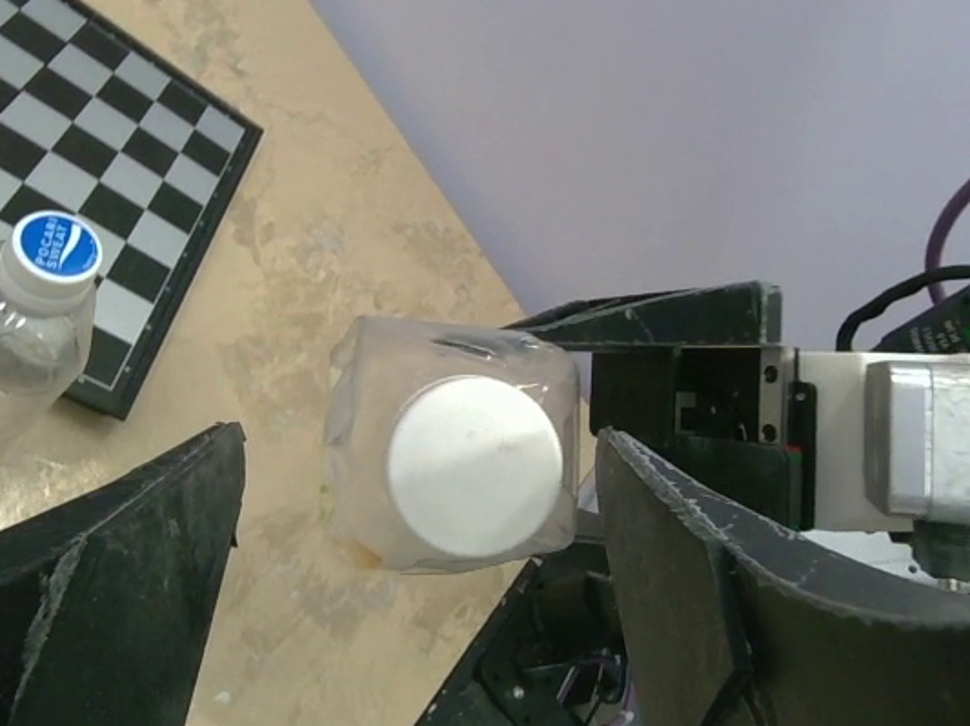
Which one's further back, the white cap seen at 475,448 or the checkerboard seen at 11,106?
the checkerboard

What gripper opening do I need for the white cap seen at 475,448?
My estimate is 3.8 centimetres.

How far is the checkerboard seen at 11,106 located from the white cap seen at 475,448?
About 47.6 centimetres.

